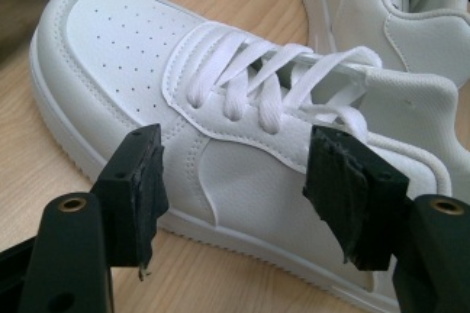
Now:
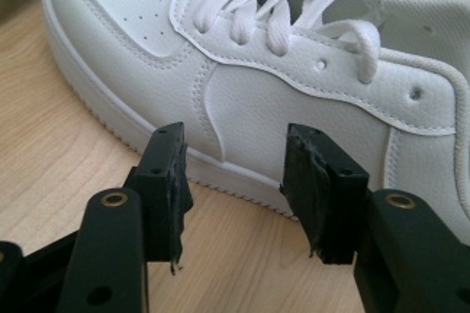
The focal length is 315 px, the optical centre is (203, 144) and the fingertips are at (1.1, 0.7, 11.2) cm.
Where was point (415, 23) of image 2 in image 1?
[396, 97]
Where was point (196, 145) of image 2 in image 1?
[190, 211]
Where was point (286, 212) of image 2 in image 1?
[276, 263]
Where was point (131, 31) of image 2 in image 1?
[123, 103]
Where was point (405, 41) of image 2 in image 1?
[386, 109]
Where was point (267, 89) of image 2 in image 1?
[260, 163]
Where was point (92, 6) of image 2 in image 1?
[83, 77]
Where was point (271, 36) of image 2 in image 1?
[264, 116]
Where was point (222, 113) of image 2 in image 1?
[215, 184]
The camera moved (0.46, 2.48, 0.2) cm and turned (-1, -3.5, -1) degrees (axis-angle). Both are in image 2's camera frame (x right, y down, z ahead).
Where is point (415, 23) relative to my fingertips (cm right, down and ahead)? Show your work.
Same point in image 1: (396, 97)
Lens distortion: small
Corrected for the turn = (396, 97) rotated by (1, 3.5, 1) degrees = (425, 93)
Shift in y = 93 − 23 = 70 px
Pixels from centre = 93 − 144 = -51 px
Depth = (focal length × move down − pixels from centre × move ahead) ÷ shift = (315 × 2.48 − (-51) × 0.2) ÷ 70 = (781.2 − (-10.2)) ÷ 70 = 791.4 ÷ 70 = 11.3 cm
Right of the camera = (x − centre x) × depth ÷ focal length = (415 − 203) × 11.3 ÷ 315 = 7.6 cm
Down from the camera = (y − centre y) × depth ÷ focal length = (23 − 144) × 11.3 ÷ 315 = -4.3 cm
Offset = (right, down, depth) − fingertips = (7.6, -4.3, 11.3) − (1.1, 0.7, 11.2) = (6.5, -5.0, 0.1) cm
Between the fingers? no
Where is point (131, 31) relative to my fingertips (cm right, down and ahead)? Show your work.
Same point in image 1: (123, 103)
Lens distortion: small
Corrected for the turn = (123, 103) rotated by (1, 3.5, 1) degrees = (144, 97)
Shift in y = 97 − 31 = 66 px
Pixels from centre = 97 − 144 = -47 px
Depth = (focal length × move down − pixels from centre × move ahead) ÷ shift = (315 × 2.48 − (-47) × 0.2) ÷ 66 = (781.2 − (-9.4)) ÷ 66 = 790.6 ÷ 66 = 12.0 cm
Right of the camera = (x − centre x) × depth ÷ focal length = (131 − 203) × 12.0 ÷ 315 = -2.7 cm
Down from the camera = (y − centre y) × depth ÷ focal length = (31 − 144) × 12.0 ÷ 315 = -4.3 cm
Offset = (right, down, depth) − fingertips = (-2.7, -4.3, 12.0) − (1.1, 0.7, 11.2) = (-3.8, -5.0, 0.8) cm
Between the fingers? no
